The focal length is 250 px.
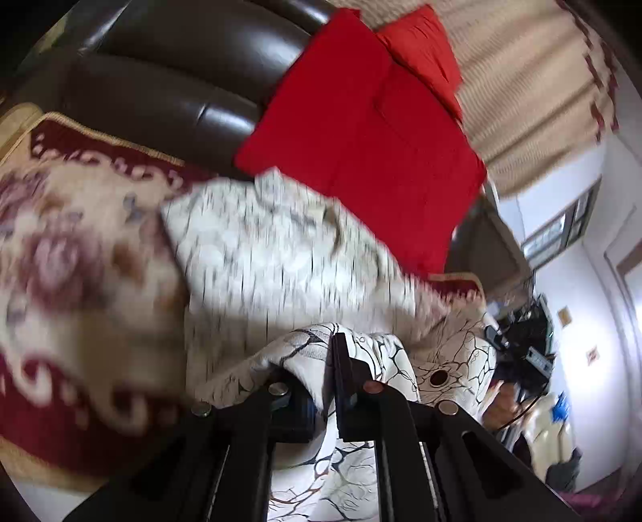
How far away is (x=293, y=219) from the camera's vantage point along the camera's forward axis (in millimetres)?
346

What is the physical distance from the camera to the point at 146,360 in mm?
172

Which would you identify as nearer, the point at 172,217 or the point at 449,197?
the point at 172,217

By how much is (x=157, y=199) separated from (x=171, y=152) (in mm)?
133

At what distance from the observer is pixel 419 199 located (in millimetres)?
627

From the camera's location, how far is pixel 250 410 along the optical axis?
64 mm

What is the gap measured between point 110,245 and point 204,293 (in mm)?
128

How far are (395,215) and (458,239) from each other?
0.46 metres

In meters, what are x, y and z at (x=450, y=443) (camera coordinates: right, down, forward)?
(0.034, 0.044, 0.047)

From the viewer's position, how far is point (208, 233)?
9.34 inches

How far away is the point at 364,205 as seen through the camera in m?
0.56

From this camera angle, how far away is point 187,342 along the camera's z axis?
205 mm

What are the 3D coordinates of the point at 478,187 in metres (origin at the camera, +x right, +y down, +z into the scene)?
(0.574, -0.321, 0.731)

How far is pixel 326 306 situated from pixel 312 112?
352mm

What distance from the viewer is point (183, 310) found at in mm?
224

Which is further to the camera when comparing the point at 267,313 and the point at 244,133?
the point at 244,133

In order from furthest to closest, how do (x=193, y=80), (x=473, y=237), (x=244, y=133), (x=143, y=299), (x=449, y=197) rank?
(x=473, y=237) > (x=449, y=197) > (x=244, y=133) > (x=193, y=80) > (x=143, y=299)

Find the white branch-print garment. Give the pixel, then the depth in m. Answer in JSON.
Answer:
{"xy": [281, 249], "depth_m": 0.300}

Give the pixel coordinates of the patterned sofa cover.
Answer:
[72, 241]
